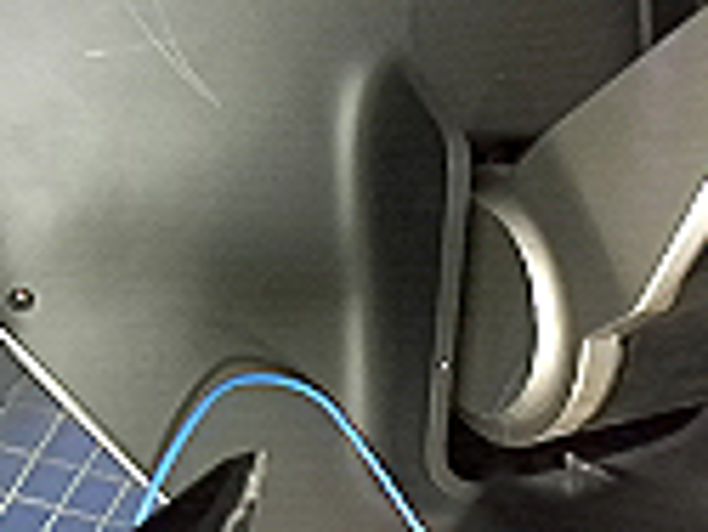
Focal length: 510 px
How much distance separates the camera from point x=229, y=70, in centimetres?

Around 22.0 cm

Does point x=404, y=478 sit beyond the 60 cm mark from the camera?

No

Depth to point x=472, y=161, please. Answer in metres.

Around 0.303 m

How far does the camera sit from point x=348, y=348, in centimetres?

Around 25.5 cm

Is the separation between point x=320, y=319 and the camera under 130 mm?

No

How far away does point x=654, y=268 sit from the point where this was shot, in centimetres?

Around 16.4 cm

